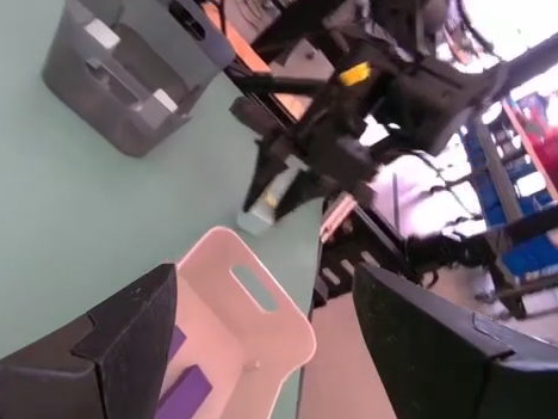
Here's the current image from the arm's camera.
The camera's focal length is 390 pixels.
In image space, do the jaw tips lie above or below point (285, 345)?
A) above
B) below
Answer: A) above
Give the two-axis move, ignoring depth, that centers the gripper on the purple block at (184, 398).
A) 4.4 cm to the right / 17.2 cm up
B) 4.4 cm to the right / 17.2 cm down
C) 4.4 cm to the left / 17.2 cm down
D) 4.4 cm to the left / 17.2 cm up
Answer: C) 4.4 cm to the left / 17.2 cm down
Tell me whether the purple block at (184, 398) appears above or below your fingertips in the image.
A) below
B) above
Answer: A) below
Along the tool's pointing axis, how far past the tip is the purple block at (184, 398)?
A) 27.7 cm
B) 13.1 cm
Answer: B) 13.1 cm
